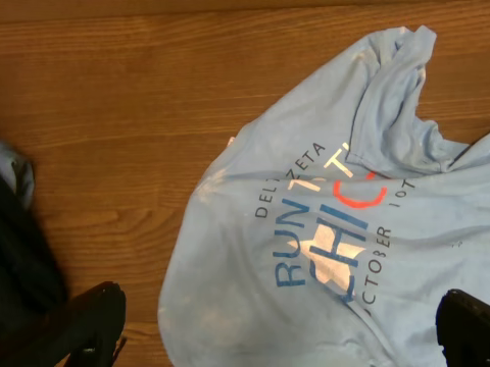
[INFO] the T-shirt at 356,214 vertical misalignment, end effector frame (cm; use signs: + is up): -11.6
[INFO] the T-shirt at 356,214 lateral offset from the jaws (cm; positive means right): +7.9
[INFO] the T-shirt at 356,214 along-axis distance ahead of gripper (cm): 23.9
